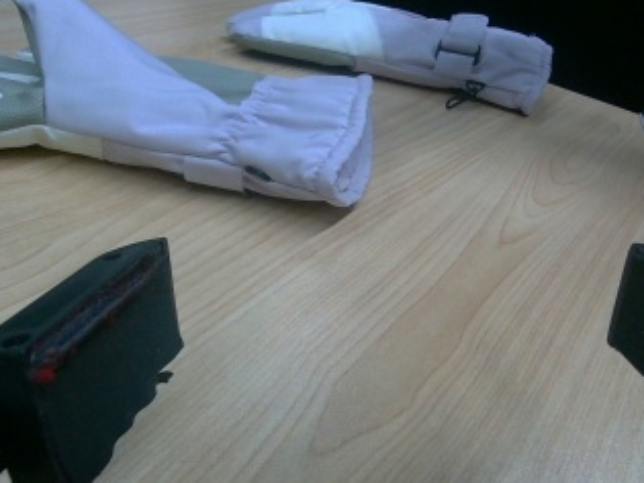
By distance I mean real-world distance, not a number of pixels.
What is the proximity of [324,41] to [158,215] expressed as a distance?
0.20 meters

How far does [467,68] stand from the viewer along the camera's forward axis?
0.31 m

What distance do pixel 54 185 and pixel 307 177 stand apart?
0.12 metres

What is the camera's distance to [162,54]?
0.34 m

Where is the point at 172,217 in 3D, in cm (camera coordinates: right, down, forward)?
(-6.4, -1.0, 19.8)

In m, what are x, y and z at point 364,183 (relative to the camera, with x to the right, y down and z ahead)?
(0.021, -0.028, 0.214)

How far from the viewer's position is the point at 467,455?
0.13 meters

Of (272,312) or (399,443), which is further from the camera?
(272,312)

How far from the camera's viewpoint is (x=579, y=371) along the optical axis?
15.1 cm

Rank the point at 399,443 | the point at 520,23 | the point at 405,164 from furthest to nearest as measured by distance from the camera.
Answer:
the point at 520,23 → the point at 405,164 → the point at 399,443

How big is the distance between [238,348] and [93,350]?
0.08 meters

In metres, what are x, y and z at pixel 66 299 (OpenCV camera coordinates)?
(-0.038, 0.009, 0.069)

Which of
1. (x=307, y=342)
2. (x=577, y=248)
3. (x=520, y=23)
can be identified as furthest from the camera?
(x=520, y=23)

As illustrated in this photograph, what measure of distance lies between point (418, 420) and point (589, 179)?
0.664ft

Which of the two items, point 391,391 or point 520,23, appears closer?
point 391,391

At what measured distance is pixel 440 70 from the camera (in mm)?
315

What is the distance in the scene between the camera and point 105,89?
203 millimetres

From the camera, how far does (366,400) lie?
5.41 inches

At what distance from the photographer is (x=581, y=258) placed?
0.652 feet

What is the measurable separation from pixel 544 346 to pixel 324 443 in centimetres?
8.9

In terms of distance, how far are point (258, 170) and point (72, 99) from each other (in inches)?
3.56

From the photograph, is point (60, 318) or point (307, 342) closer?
point (60, 318)

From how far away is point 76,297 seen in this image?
6.9 centimetres
